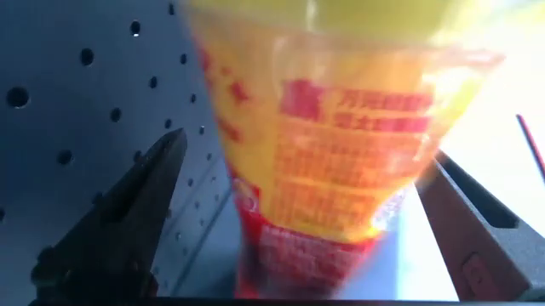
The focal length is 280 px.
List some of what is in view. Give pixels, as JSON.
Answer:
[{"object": "can", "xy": [341, 170]}]

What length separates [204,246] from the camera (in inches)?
8.25
